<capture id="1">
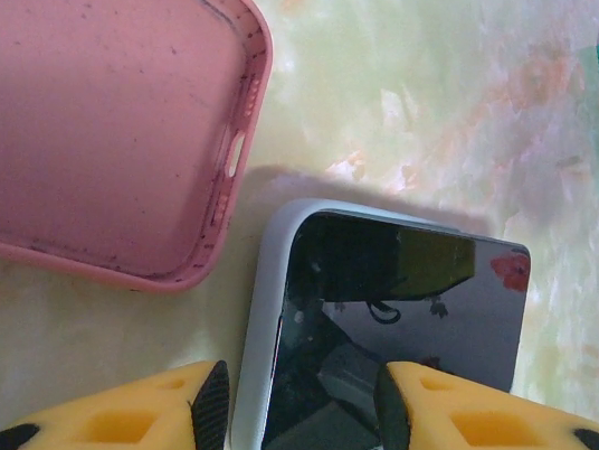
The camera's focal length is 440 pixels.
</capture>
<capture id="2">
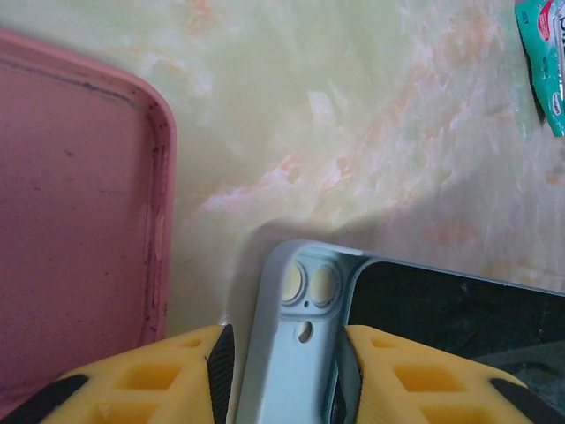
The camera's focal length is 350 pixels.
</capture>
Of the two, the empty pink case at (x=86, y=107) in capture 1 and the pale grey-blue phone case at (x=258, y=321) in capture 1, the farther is the pale grey-blue phone case.
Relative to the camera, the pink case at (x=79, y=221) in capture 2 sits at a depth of 3.1 inches.
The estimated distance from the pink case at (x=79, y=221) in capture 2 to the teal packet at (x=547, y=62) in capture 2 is 16.3 inches.
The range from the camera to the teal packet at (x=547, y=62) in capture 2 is 12.9 inches.
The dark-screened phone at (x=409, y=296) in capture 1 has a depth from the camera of 5.5 inches.
